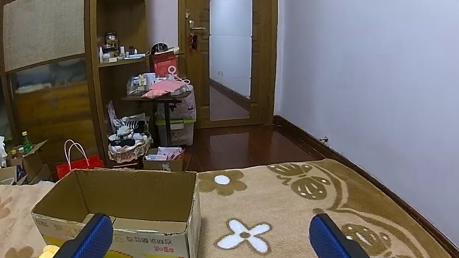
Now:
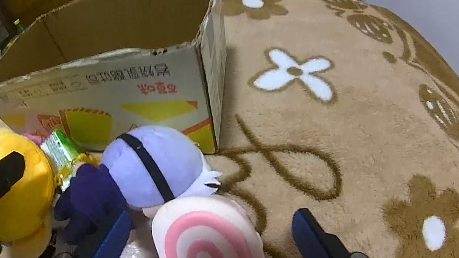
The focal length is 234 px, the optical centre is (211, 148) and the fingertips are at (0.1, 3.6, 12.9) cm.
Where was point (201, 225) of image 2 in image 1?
out of view
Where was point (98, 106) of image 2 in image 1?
[127, 251]
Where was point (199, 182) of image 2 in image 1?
out of view
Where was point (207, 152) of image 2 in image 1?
out of view
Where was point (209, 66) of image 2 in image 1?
[190, 240]
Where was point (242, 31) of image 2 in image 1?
[213, 205]
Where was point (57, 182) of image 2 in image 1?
out of view
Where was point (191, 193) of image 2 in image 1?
out of view
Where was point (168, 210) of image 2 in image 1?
out of view
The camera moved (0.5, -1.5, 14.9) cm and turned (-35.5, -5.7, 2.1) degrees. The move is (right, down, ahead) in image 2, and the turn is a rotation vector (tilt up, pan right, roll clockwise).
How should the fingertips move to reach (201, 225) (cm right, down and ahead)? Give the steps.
Same point in image 1: out of view, so can't triangulate
Depth by eye ~ 11.3 cm
Right of the camera ~ -0.5 cm
Down from the camera ~ 3.9 cm
Offset = (right, down, depth) - fingertips = (-0.5, 3.9, 11.3) - (0.1, 3.6, 12.9) = (-0.6, 0.3, -1.6) cm
Would closing now pinch that exact spot? yes
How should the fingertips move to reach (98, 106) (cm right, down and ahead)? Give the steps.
Same point in image 1: (127, 251)
Lens distortion: large, but it mostly cancels out here
Corrected for the turn = (127, 251) rotated by (35.5, 5.7, -2.1) degrees = (159, 101)
Shift in x = 159 - 98 = 61 px
Pixels from centre = 159 - 211 = -52 px
Depth = (focal length * move right - pixels from centre * move ahead) / shift = (234 * 0.5 - (-52) * 14.9) / 61 = (117 - (-774.8)) / 61 = 891.8 / 61 = 14.6 cm
Right of the camera ~ -7.8 cm
Down from the camera ~ -2.9 cm
Offset = (right, down, depth) - fingertips = (-7.8, -2.9, 14.6) - (0.1, 3.6, 12.9) = (-7.9, -6.5, 1.7) cm
Would closing now pinch that exact spot? no
